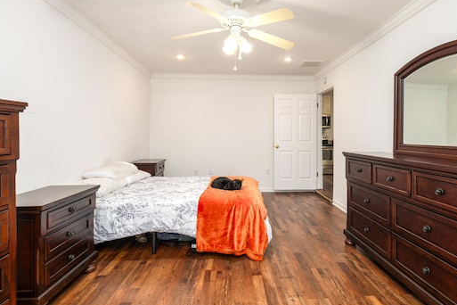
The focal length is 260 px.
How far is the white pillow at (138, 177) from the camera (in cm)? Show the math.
Endpoints: (127, 183), (150, 174)
Physical span ≈ 34.1 cm
Span in pixels = sqrt((150 - 127)^2 + (183 - 174)^2) = 25 px
Distance = focal length * physical span / span in pixels = 260 * 34.1 / 25 = 354.6 cm
